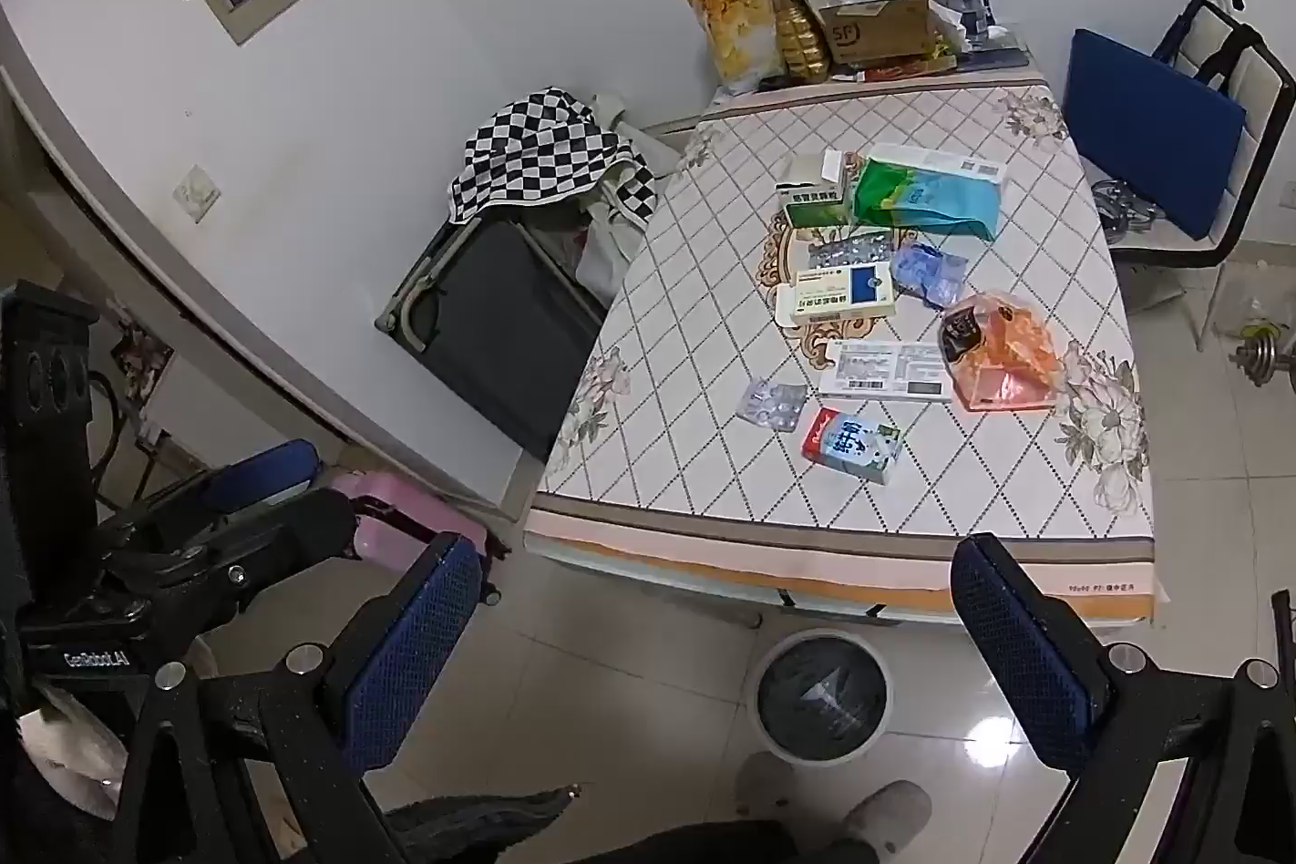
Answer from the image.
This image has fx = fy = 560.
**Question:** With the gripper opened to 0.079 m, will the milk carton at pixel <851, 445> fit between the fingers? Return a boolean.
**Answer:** true

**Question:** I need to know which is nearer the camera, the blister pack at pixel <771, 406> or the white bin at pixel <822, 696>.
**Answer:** the blister pack

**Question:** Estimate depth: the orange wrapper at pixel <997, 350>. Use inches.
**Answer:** 21.6 in

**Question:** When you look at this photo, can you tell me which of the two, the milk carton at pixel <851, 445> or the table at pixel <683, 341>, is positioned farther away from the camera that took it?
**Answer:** the table

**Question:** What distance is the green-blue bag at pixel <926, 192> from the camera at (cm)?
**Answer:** 68.0 cm

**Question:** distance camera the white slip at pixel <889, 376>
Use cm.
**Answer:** 59.0 cm

